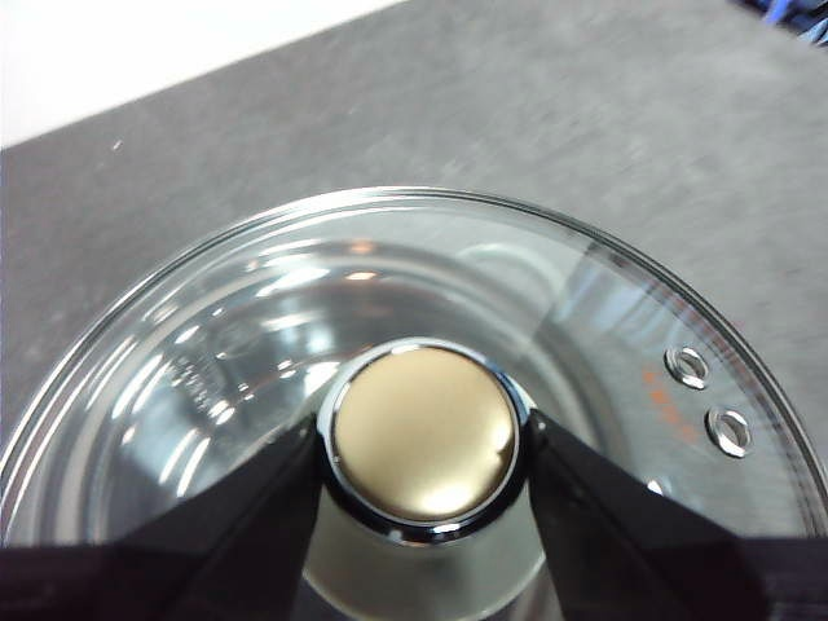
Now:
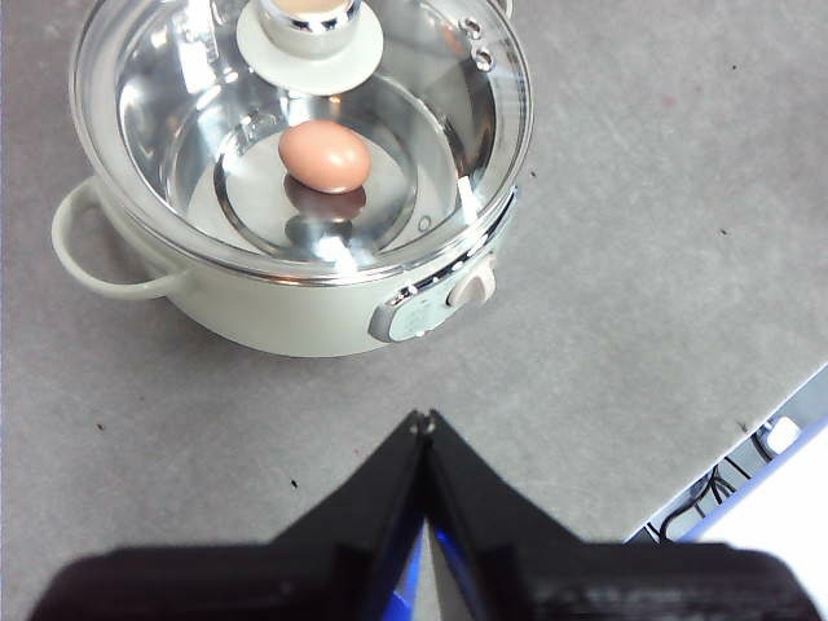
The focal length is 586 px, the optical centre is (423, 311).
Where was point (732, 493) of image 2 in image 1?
out of view
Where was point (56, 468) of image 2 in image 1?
out of view
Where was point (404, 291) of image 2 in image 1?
out of view
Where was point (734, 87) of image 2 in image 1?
[801, 298]
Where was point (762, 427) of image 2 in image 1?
out of view
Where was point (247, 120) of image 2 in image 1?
hidden
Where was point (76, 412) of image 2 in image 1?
out of view
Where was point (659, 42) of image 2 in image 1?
[704, 260]
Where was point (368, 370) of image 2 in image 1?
out of view
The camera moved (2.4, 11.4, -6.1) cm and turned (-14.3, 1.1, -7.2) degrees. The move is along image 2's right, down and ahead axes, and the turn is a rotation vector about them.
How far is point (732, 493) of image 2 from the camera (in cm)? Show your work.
Match in image 1: out of view, so can't triangulate
Depth by eye ≈ 41.2 cm
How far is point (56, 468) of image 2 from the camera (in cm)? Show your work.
Match in image 1: out of view, so can't triangulate
Depth by eye ≈ 35.8 cm
